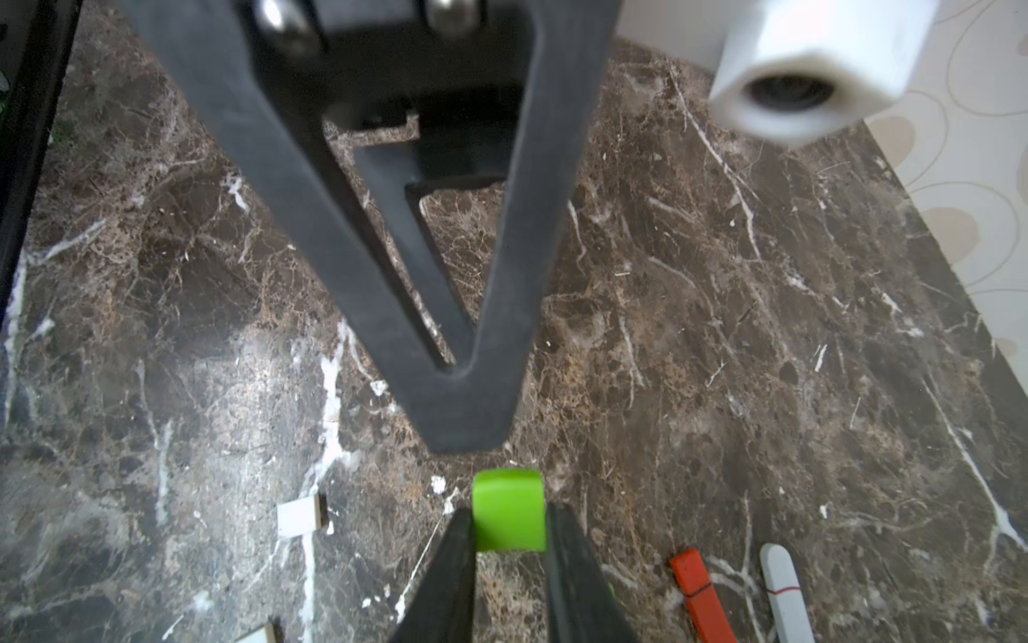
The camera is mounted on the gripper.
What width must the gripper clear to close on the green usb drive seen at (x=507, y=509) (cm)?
1.8 cm.
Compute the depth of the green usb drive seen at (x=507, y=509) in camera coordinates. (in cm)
9.1 cm.
